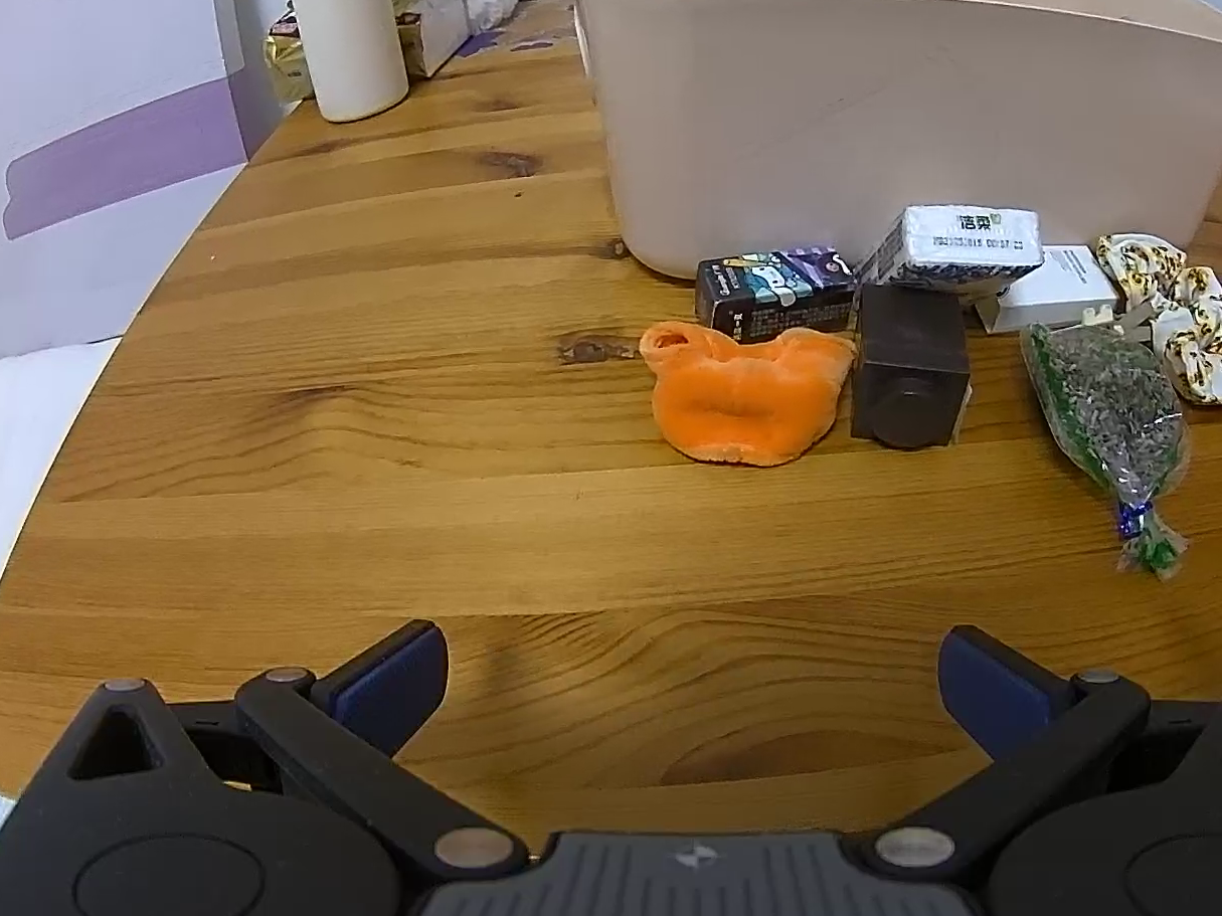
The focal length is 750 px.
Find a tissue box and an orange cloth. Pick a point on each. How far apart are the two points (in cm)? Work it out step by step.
Tissue box: pixel (948, 248), depth ≈ 20.8 cm
Orange cloth: pixel (758, 403), depth ≈ 21.3 cm
Difference in the image plane ≈ 7.3 cm
Depth difference = 21.3 - 20.8 = 0.5 cm
Straight-line distance = sqrt(difference in the image plane^2 + depth difference^2) = sqrt(7.3^2 + 0.5^2) = 7.3 cm
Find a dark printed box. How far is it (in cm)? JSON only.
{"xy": [758, 294], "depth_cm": 24.3}
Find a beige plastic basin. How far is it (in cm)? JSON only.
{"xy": [798, 76], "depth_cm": 20.7}
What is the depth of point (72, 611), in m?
0.18
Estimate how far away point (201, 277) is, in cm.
30.9
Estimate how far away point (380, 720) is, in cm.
10.9
